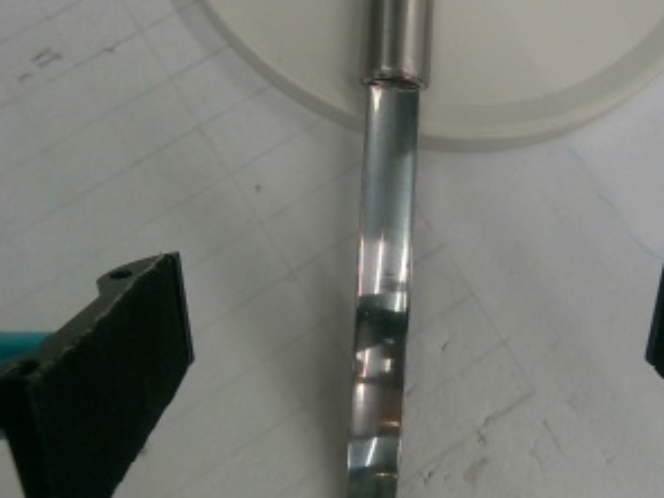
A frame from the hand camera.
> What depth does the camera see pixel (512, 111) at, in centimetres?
15.7
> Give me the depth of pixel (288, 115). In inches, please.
6.6
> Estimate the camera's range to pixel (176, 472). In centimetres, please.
15.9
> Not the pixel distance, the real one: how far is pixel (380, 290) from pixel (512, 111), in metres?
0.074
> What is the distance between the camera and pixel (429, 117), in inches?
6.2
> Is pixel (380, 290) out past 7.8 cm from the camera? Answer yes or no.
yes
